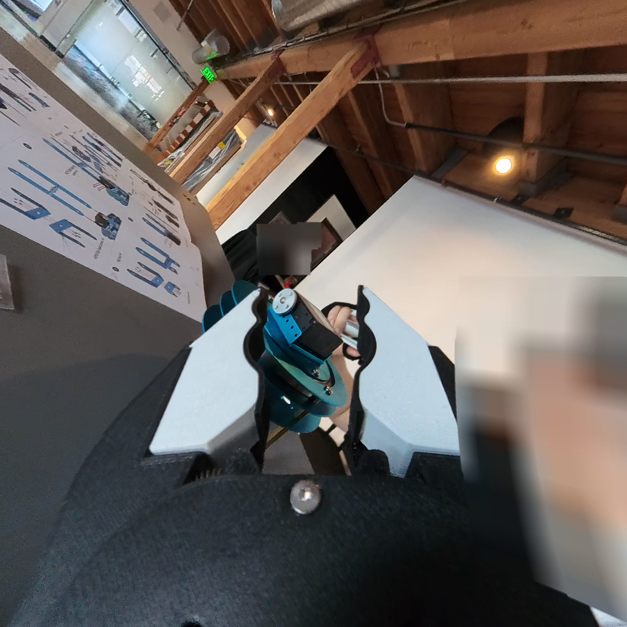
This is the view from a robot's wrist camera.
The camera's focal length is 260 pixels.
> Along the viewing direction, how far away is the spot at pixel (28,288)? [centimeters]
It's roughly 14.5 cm from the lens.
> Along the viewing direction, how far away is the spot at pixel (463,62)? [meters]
The spot at pixel (463,62) sits about 2.308 m away.
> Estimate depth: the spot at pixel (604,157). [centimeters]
154.8 cm or so.
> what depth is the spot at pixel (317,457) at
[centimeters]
It's about 148.6 cm away.
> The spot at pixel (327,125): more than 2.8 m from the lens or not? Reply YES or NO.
YES
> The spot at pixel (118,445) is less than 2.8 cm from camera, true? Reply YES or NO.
NO
